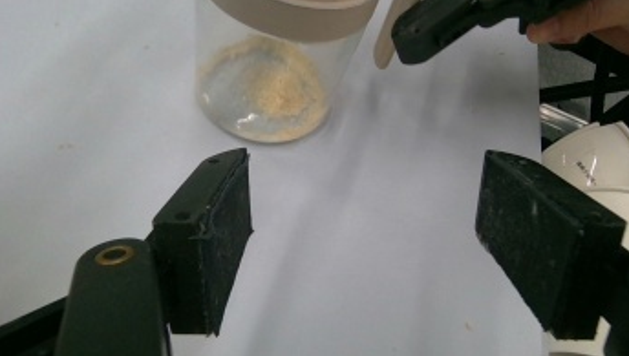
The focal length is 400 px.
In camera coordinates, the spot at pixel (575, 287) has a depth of 68 mm.
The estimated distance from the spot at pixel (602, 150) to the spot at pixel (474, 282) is 128 mm.
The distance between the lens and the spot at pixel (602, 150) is 245 mm.
